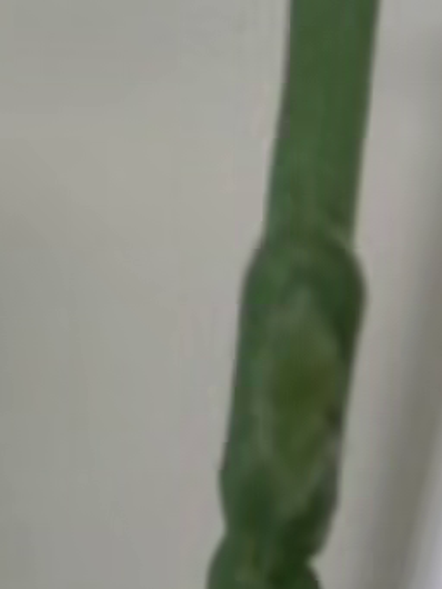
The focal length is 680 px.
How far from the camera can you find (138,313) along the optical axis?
1.047ft

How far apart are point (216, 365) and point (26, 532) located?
0.432 ft

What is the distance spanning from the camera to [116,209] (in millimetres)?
324

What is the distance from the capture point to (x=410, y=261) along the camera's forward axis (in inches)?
11.61

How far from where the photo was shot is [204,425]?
310 mm

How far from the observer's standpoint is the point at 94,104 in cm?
32.8

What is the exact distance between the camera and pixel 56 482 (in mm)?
325

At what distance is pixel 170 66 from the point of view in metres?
0.321

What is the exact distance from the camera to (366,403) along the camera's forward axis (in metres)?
0.296

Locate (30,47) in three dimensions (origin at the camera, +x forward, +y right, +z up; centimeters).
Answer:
(33.6, -9.4, 12.1)

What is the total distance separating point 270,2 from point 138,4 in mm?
61

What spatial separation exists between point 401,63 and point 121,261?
14.6cm

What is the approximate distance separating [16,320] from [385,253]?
0.177m

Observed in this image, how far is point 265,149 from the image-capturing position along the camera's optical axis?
0.310 metres

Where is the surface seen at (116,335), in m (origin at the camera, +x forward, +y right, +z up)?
(0.321, -0.050, -0.020)

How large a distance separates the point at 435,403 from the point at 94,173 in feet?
0.608

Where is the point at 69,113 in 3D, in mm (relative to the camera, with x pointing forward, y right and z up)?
(330, -73, 87)

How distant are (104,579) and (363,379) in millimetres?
157
